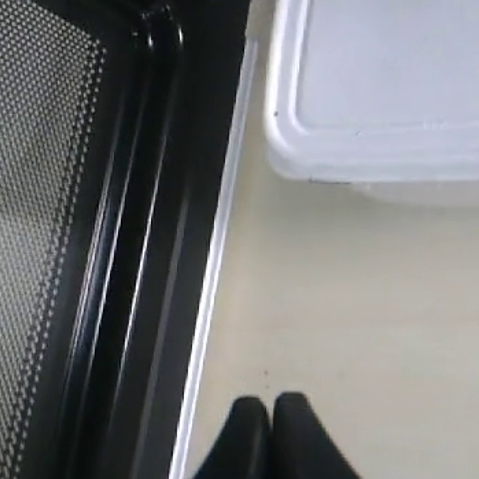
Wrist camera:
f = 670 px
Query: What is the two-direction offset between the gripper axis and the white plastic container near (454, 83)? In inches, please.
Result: Shift 2.2 inches right and 2.1 inches up.
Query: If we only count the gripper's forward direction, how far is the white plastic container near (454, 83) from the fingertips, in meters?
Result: 0.108 meters more.
